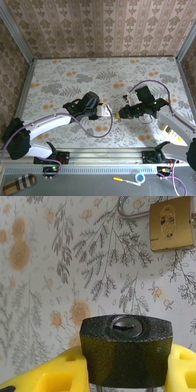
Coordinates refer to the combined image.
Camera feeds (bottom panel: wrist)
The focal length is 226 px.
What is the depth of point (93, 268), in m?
0.259
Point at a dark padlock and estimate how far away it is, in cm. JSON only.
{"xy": [126, 352], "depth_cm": 7.5}
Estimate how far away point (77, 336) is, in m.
0.261
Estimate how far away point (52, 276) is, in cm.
29.0
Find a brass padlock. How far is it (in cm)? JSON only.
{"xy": [170, 225], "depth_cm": 20.1}
